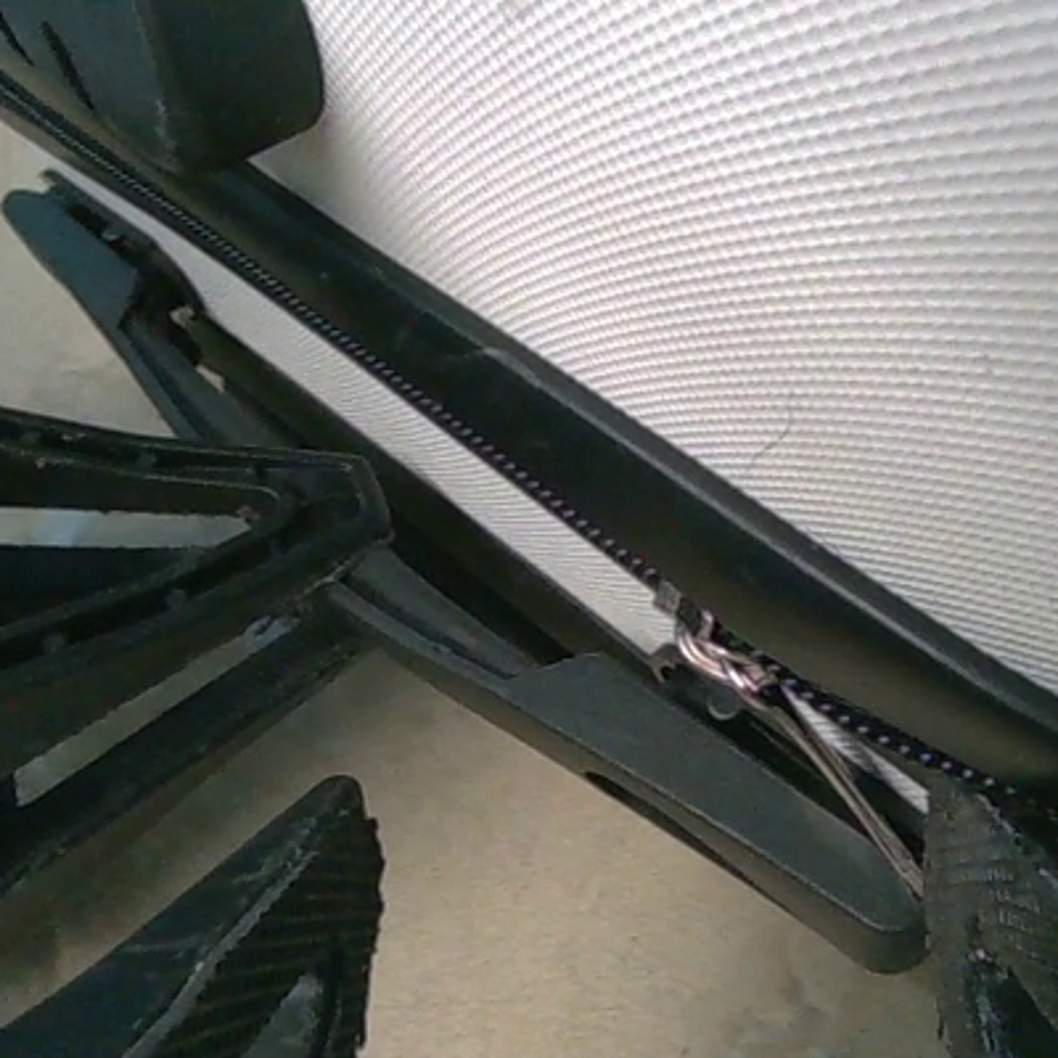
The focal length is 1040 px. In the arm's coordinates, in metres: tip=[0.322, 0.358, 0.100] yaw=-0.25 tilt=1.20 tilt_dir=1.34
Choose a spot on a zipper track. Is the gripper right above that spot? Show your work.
Zipper track: at (876, 731)
Where the gripper would land: (690, 1050)
Error right in the picture ~ 0.022 m
Error up in the picture ~ 0.009 m
Picture right, in the arm's axes = (cos(yaw), sin(yaw)) = (cos(-0.25), sin(-0.25)) = (0.969, -0.247)
Picture up, in the arm's axes = (-sin(yaw), cos(yaw)) = (0.247, 0.969)
Move = error right * picture right + error up * picture up = 0.022 * (0.969, -0.247) + 0.009 * (0.247, 0.969) = (0.024, 0.003) m
Goal = tip + move = (0.322, 0.358) + (0.024, 0.003) = (0.346, 0.361) m
Length of the move = sqrt(0.024**2 + 0.003**2) = 0.024 m
Lined up (within 0.02 m)? 0.024 >= 0.02, so no
